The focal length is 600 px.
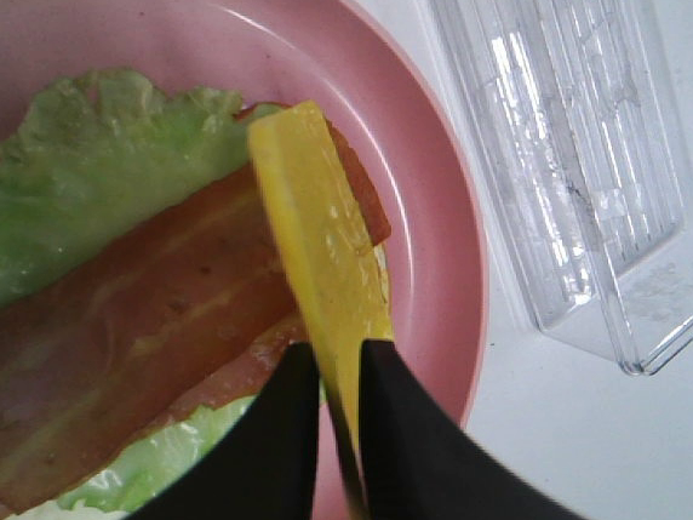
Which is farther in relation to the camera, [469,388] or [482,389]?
[482,389]

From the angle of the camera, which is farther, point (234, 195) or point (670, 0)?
point (670, 0)

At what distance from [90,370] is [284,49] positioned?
0.11 m

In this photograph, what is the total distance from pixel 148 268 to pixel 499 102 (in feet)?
0.55

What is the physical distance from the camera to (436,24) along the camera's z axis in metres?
0.23

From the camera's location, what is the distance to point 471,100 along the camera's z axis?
24.5 centimetres

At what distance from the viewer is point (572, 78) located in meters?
0.28

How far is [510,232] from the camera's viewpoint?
26.1 cm

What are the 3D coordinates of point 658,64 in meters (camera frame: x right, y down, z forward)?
(0.160, -0.100, 0.307)

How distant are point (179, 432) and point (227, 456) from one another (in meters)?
0.09

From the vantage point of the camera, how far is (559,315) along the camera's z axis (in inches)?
10.97

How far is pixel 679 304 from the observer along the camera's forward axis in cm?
26.3

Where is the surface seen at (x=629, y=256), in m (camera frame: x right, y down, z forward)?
(0.141, -0.002, 0.303)

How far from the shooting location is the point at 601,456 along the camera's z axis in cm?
30.3

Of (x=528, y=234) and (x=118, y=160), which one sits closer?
(x=118, y=160)

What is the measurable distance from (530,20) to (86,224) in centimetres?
20.6

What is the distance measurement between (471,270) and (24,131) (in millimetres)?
146

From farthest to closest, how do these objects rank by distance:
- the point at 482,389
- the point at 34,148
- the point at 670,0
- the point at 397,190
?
the point at 670,0 > the point at 482,389 > the point at 397,190 > the point at 34,148

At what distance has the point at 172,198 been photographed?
158mm

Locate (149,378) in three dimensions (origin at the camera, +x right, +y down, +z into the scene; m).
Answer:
(-0.050, 0.030, 0.152)

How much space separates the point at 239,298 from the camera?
0.16m

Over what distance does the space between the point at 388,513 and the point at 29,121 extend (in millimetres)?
121

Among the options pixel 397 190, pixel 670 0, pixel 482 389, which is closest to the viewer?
pixel 397 190
